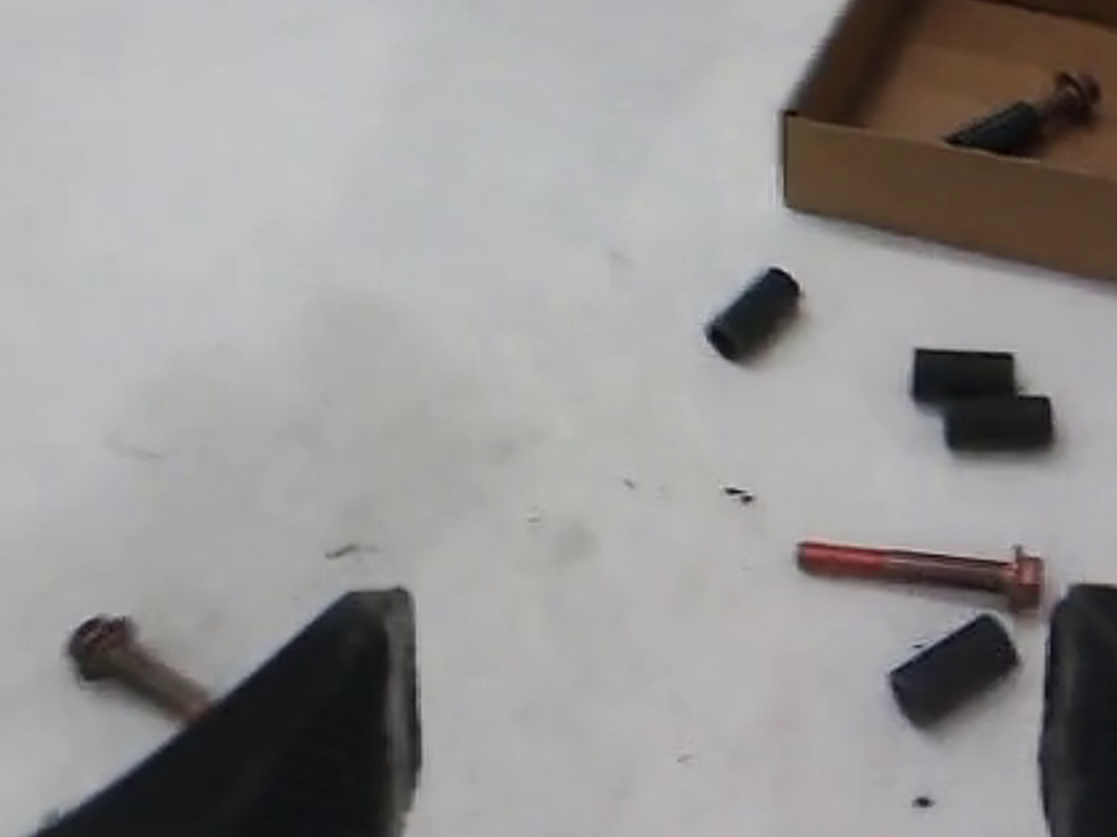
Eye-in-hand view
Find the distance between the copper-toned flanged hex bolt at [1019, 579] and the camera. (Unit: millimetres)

approximately 389 mm

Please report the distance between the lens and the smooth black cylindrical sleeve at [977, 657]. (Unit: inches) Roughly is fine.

approximately 15 in

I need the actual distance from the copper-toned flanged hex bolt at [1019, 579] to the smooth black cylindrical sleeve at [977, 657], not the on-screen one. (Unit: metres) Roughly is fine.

approximately 0.03 m

